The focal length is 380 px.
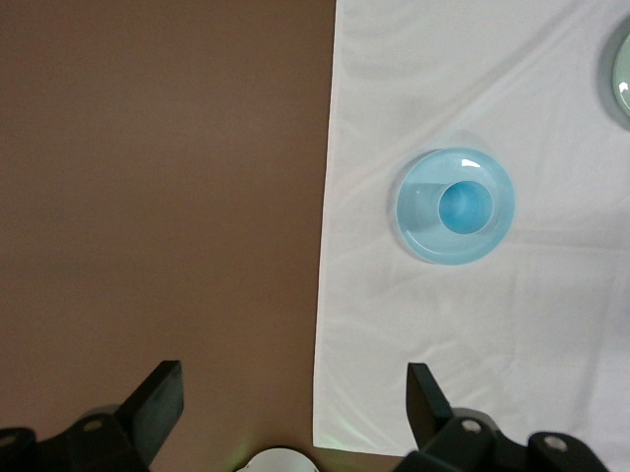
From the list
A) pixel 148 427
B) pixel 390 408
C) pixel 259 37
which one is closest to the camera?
pixel 148 427

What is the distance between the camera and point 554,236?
612 millimetres

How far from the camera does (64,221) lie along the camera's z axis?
629mm

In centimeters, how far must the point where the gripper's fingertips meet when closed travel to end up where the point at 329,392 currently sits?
55.6

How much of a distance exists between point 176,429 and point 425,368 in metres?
0.705

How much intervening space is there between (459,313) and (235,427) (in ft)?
1.480

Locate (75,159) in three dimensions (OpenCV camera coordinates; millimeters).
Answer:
(-391, -130, 609)

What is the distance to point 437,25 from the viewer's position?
1.825 feet

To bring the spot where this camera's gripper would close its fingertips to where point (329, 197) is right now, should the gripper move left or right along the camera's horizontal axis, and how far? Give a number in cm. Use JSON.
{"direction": "right", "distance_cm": 2.8}

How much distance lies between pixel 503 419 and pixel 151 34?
0.866 m

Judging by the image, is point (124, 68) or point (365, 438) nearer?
point (124, 68)

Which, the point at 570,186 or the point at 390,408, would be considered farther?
the point at 390,408

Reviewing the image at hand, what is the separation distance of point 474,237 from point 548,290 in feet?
0.525

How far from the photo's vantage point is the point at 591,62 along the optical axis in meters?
0.561

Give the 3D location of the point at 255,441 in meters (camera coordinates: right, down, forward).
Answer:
(-0.116, 0.372, 0.702)

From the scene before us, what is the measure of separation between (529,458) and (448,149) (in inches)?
21.66

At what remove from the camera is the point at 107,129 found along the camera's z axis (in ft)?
1.964

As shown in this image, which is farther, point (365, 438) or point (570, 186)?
point (365, 438)

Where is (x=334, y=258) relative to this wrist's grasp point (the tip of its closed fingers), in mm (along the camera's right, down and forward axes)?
(37, -33, 465)

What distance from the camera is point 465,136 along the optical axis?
0.586 metres

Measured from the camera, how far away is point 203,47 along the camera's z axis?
0.571 metres

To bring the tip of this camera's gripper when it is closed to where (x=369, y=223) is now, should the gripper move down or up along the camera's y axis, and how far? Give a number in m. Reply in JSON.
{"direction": "up", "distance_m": 0.089}

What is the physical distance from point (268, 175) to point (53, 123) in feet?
1.146

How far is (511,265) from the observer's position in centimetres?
62.3

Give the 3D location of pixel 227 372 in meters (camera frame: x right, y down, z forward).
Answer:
(-0.160, 0.235, 0.675)

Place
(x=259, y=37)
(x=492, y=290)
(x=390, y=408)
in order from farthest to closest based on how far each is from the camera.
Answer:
(x=390, y=408) > (x=492, y=290) > (x=259, y=37)

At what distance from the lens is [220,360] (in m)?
0.671
